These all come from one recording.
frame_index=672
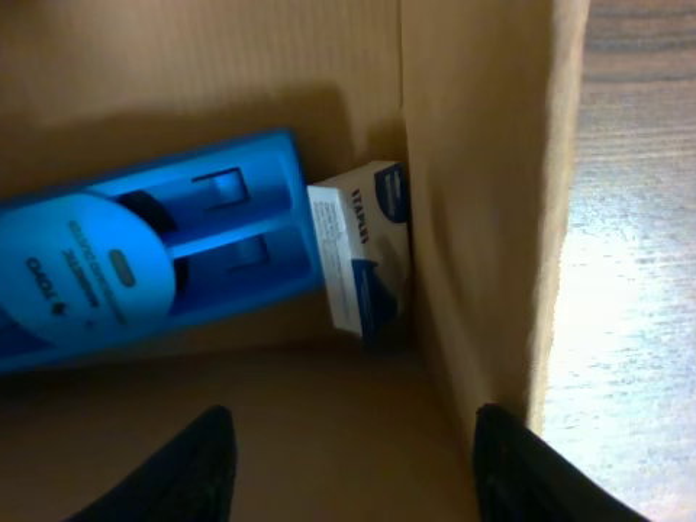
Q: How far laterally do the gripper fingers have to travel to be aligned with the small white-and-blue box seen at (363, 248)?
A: 0.2 centimeters to the right.
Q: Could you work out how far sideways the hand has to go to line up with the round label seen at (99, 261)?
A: 7.8 centimeters to the left.
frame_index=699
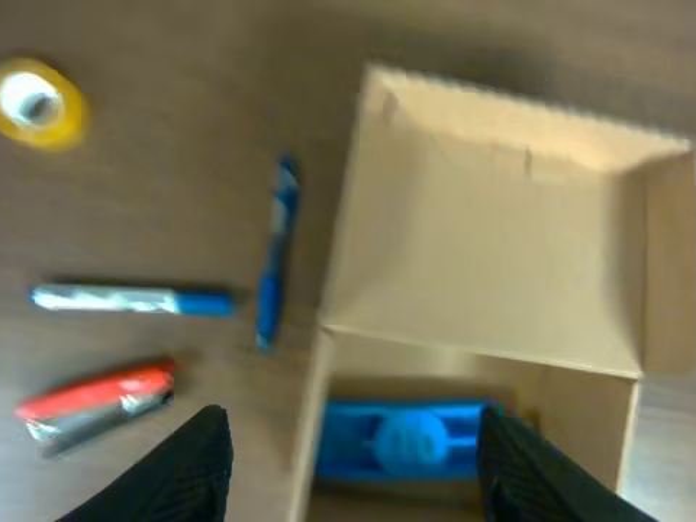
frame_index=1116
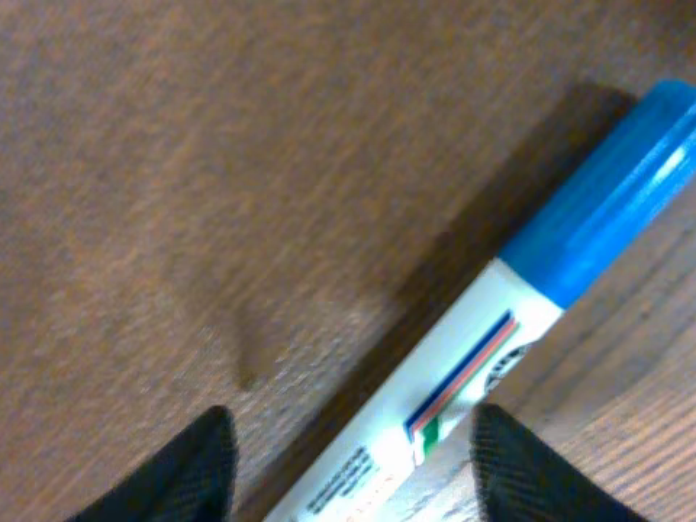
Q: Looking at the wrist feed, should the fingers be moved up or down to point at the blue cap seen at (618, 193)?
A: Up.
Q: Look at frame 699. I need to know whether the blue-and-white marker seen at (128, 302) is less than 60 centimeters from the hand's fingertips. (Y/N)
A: Y.
